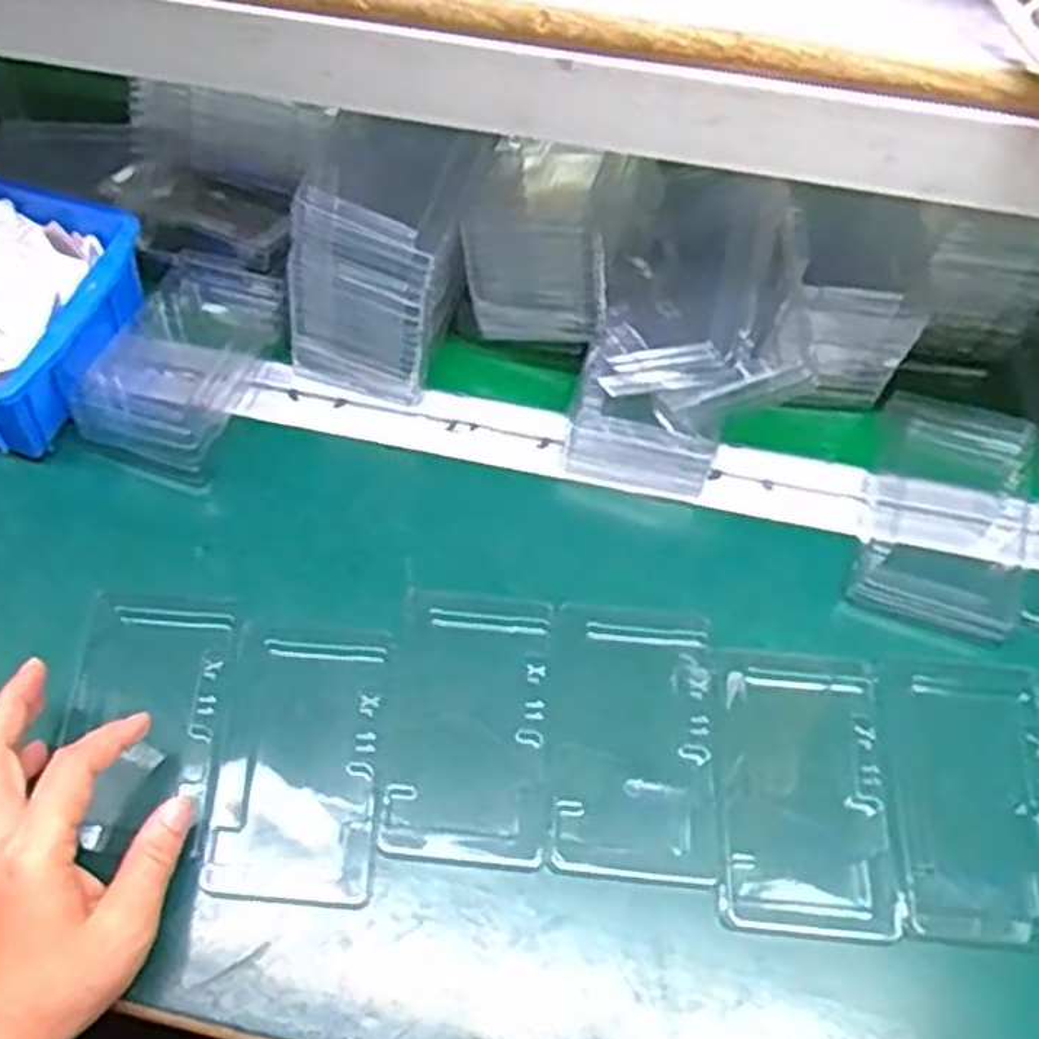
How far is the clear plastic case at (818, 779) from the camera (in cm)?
46.6
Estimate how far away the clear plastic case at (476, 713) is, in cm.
47.9
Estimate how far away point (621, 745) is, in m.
0.468
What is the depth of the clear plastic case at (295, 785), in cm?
47.3
